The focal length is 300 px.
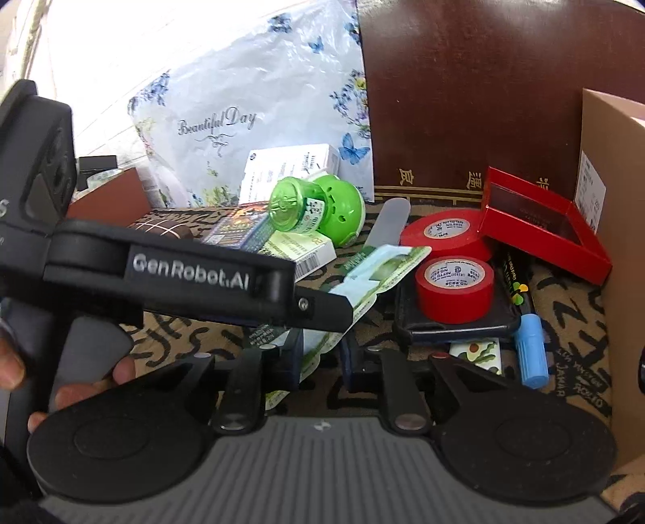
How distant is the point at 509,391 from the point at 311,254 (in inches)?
7.26

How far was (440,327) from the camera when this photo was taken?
0.506ft

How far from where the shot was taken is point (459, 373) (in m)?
0.080

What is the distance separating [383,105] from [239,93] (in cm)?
19.9

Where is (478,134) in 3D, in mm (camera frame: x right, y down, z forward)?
(129, -116, 215)

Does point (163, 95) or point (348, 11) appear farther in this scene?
point (163, 95)

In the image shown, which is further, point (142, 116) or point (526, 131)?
point (142, 116)

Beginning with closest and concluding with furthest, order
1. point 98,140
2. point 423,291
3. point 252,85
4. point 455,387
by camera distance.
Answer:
1. point 455,387
2. point 423,291
3. point 252,85
4. point 98,140

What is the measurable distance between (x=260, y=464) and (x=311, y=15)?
0.353m

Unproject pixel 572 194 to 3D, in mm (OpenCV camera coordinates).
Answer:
(222, -68, 199)

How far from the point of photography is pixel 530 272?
0.183m

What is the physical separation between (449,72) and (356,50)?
90mm

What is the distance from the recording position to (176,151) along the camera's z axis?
0.443m

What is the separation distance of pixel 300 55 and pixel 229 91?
0.390 ft

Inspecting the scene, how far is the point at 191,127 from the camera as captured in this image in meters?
0.393

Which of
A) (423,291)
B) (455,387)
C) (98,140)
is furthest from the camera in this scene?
(98,140)

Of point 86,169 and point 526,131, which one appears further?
point 86,169

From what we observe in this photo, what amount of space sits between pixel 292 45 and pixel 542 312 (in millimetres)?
340

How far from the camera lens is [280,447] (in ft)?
0.165

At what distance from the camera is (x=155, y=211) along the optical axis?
560 mm

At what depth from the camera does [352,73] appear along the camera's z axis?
0.238 m

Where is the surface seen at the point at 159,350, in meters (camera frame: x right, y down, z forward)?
(-0.143, 0.068, 0.223)

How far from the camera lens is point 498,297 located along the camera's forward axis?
0.160 m
